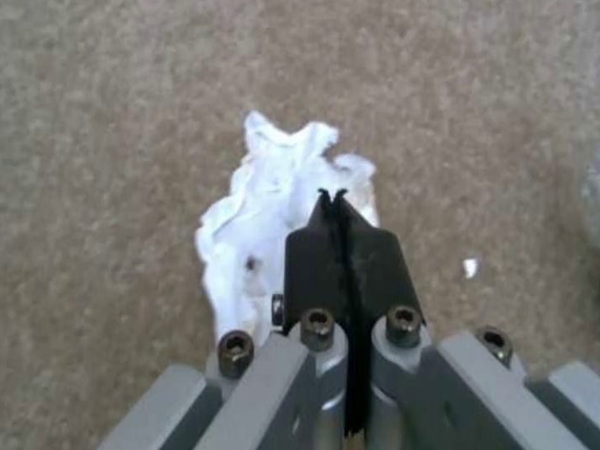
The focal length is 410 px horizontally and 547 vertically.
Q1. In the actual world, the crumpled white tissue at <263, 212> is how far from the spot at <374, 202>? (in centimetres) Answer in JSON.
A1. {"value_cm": 5.0}

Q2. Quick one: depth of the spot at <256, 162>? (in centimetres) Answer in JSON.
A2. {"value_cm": 17.5}

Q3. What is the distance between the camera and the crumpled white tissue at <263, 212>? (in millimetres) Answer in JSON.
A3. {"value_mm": 166}

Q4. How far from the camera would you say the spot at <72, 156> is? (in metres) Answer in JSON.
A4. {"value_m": 0.177}

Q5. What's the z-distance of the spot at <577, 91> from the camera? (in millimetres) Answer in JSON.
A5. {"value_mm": 221}

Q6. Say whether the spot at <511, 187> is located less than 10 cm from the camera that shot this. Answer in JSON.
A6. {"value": false}

